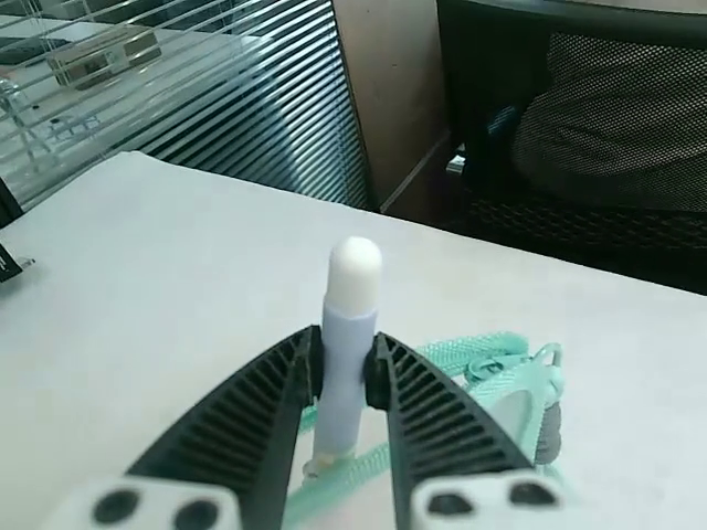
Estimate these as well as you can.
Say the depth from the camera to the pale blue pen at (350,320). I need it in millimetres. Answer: That's 133 mm.
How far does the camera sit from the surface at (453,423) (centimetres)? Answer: Estimated at 9.8 cm.
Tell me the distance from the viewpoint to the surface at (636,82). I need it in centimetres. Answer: Around 56.4 cm.
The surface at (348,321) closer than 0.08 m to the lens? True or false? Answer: False
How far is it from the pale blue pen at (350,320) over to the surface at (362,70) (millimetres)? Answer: Around 1198 mm, point to point.
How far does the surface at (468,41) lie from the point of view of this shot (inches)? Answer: It's roughly 25.2 in from the lens.
